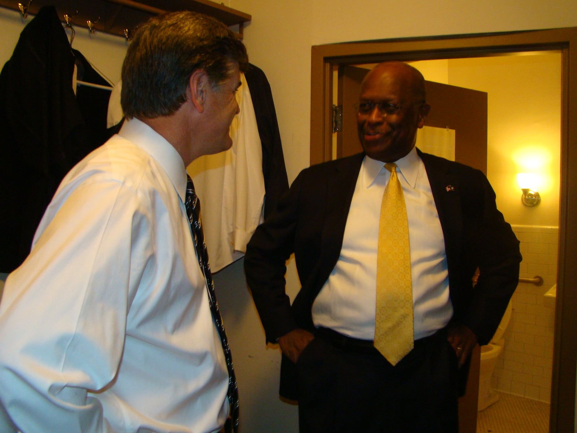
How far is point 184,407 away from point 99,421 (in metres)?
0.18

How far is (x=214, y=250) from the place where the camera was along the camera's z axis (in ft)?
5.80

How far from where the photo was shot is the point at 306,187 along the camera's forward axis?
1412 millimetres

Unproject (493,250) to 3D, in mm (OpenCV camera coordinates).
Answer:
(702, 115, 1355)

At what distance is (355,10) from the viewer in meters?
1.81

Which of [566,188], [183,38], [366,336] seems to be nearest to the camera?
[183,38]

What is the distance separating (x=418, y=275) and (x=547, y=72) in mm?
2811

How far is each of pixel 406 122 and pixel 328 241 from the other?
0.49 meters

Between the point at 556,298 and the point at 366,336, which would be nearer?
the point at 366,336

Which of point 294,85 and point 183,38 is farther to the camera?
point 294,85

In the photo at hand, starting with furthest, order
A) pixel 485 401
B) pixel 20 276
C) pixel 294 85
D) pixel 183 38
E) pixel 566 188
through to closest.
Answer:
pixel 485 401 > pixel 294 85 > pixel 566 188 > pixel 183 38 > pixel 20 276

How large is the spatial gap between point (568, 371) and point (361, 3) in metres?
1.79

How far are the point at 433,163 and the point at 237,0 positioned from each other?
4.71 ft

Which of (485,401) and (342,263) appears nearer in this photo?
(342,263)

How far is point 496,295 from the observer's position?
130 centimetres

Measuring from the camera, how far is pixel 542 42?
1.60 meters

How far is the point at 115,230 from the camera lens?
1.87ft

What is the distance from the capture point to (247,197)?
177 cm

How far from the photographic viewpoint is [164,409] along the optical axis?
69cm

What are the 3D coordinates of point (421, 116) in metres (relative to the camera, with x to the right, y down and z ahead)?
(0.48, -0.36, 1.43)

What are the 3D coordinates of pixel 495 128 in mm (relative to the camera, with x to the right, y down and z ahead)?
(1728, -734, 3312)

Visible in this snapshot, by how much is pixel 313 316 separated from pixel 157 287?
29.2 inches

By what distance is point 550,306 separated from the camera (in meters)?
2.99
